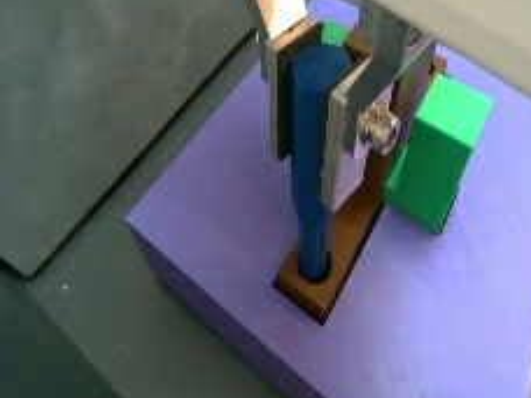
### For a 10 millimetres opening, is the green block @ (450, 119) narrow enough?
no

